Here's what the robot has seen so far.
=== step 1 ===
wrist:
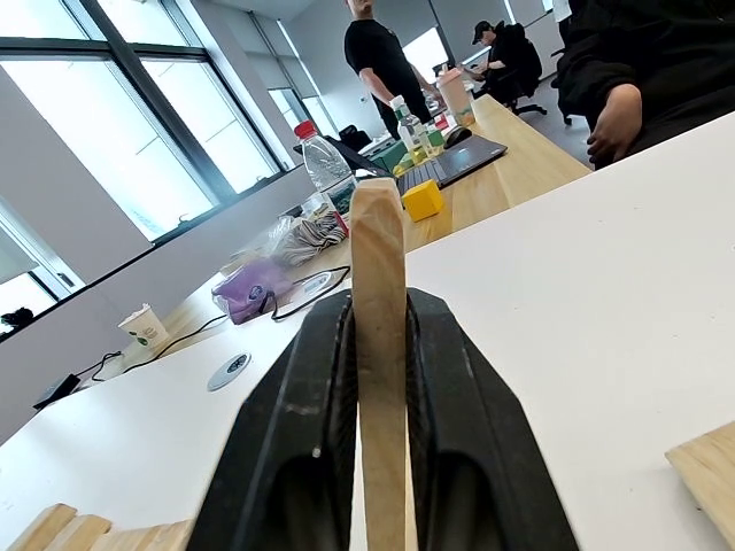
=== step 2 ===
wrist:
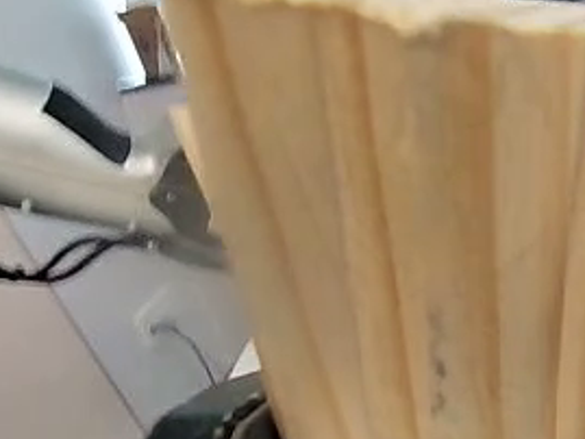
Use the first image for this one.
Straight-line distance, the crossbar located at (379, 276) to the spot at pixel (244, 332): 491 mm.
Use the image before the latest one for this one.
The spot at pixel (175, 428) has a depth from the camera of 369 mm.
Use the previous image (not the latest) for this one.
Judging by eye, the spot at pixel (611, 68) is 774 mm from the camera.
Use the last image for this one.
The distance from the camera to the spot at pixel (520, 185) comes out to 59 mm.
